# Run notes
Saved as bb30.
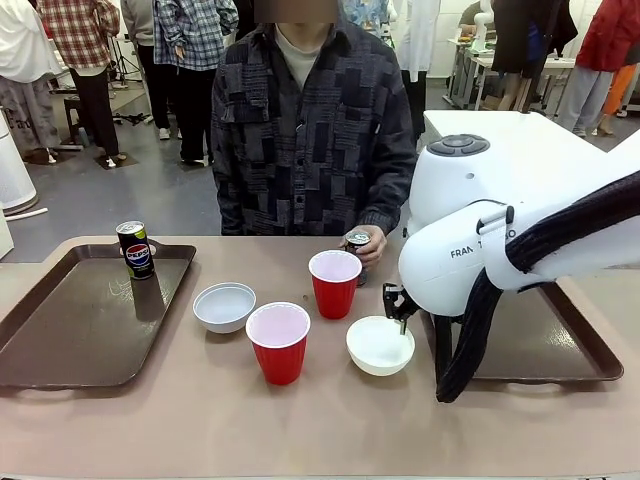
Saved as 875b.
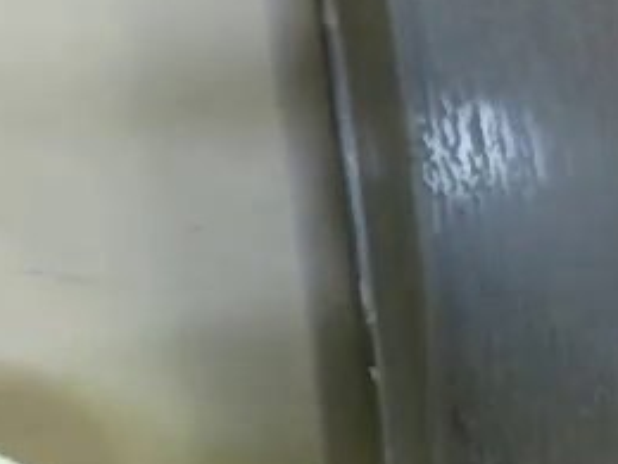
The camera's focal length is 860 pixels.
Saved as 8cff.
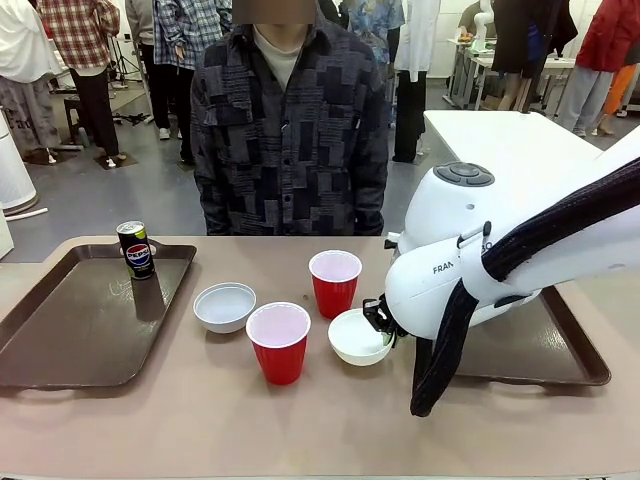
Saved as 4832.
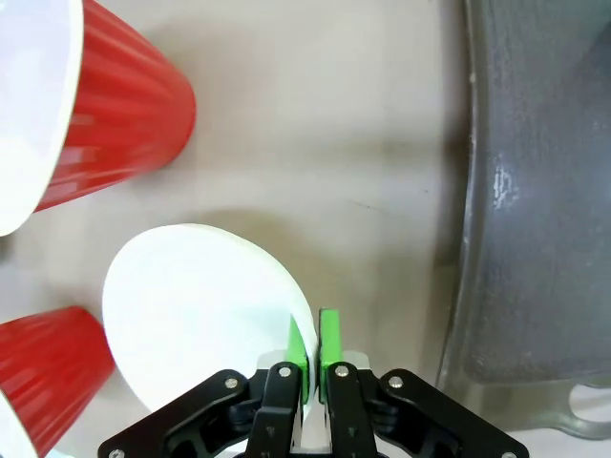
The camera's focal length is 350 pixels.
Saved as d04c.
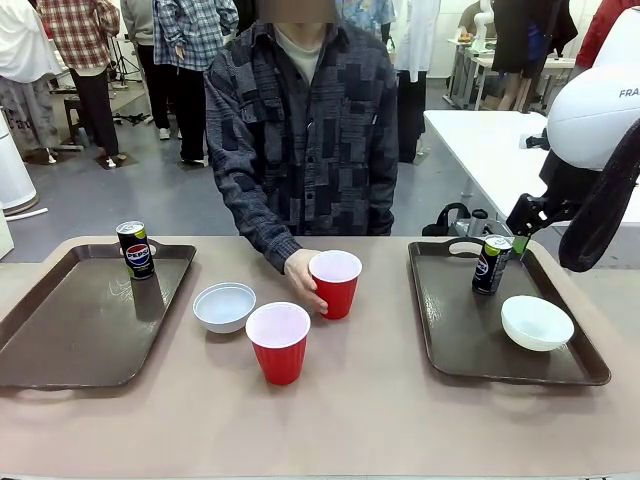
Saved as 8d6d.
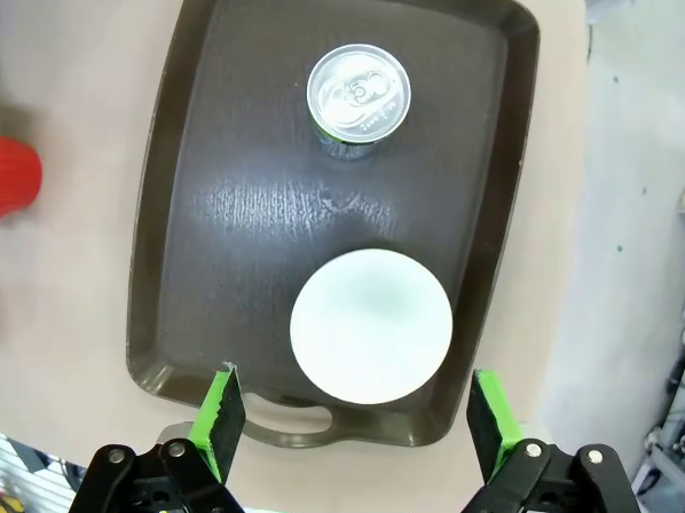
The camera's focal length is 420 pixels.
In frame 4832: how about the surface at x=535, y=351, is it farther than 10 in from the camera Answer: nope
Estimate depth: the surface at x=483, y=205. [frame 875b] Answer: Approximately 7.4 in.
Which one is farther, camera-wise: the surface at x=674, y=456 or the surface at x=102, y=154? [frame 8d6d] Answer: The surface at x=674, y=456 is farther.
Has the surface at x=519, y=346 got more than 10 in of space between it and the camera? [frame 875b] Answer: nope
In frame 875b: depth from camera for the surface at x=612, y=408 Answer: Close to 7.8 in.
